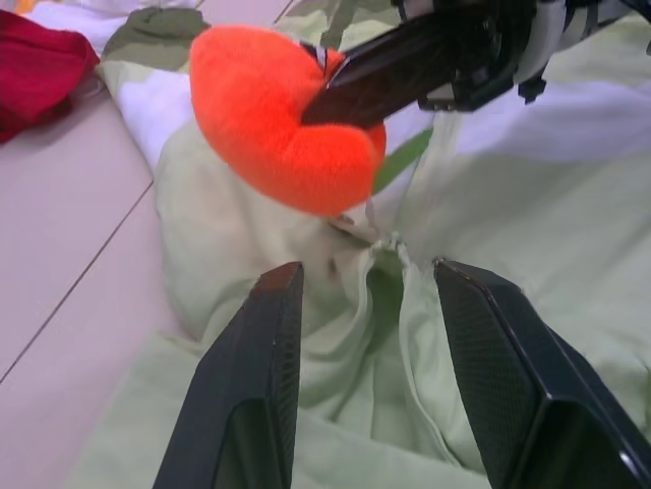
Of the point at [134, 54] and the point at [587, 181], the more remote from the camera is the point at [134, 54].
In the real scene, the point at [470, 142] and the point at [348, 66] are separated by 13.1 cm, point to point.
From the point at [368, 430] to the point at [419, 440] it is 2.2 cm.
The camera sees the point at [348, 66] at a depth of 14.8 cm.
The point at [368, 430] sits 15.9 cm from the camera.
